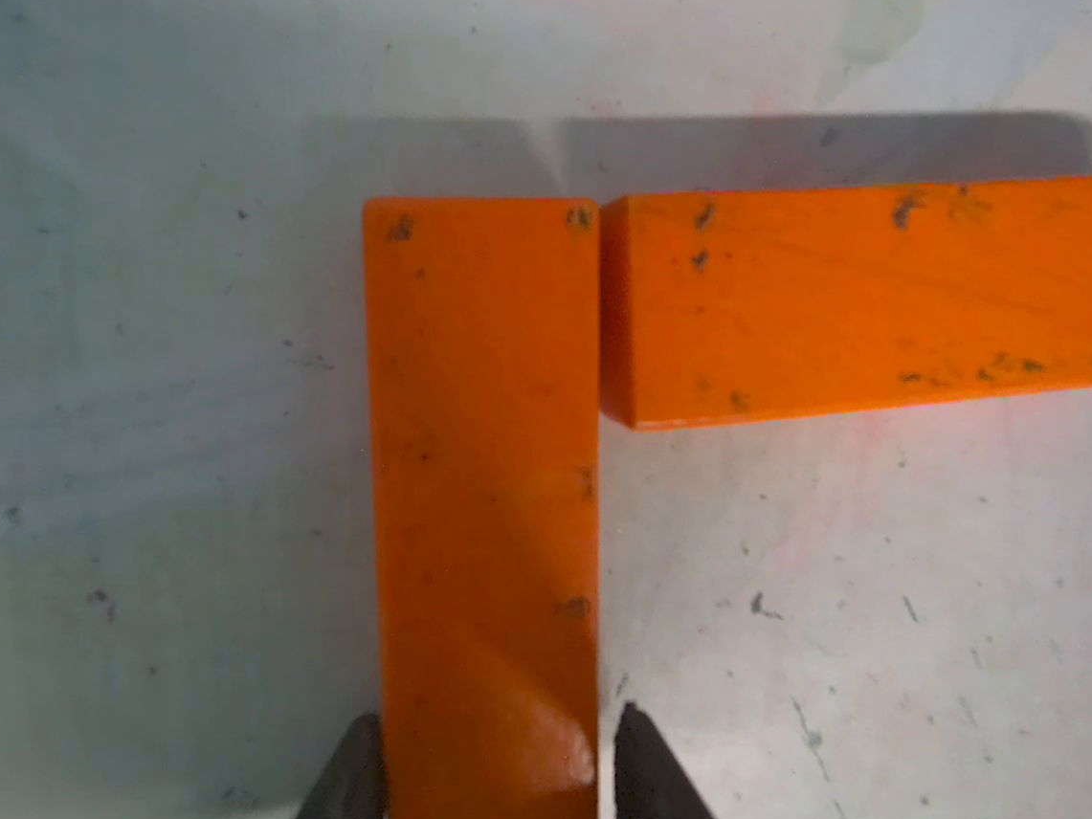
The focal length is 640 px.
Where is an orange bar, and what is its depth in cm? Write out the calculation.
Position in the image: (517, 595)
Edges: (377, 545), (597, 545)
Span in the image = 597 - 377 = 220 px
Actual span: about 2.7 cm
Depth = focal length * actual span / span in the image = 640 * 2.7 / 220 = 7.9 cm
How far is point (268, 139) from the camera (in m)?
0.08
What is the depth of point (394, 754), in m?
0.08
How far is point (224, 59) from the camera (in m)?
0.08
